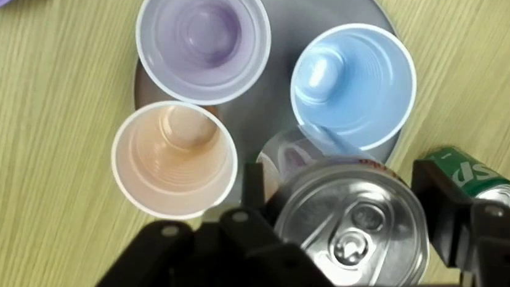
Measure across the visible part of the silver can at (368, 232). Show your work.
Real span ~ 5.3 cm
Endpoints: (299, 172), (421, 278)
Span in the image = sqrt((421 - 299)**2 + (278 - 172)**2) = 162 px
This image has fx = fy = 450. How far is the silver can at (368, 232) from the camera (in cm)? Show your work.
Distance = focal length * real span / span in the image = 450 * 5.3 / 162 = 14.7 cm
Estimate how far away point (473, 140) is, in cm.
46.9
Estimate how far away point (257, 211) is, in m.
0.129
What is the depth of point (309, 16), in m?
0.424
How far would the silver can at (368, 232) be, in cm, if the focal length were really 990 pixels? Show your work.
Distance = focal length * real span / span in the image = 990 * 5.3 / 162 = 32.4 cm
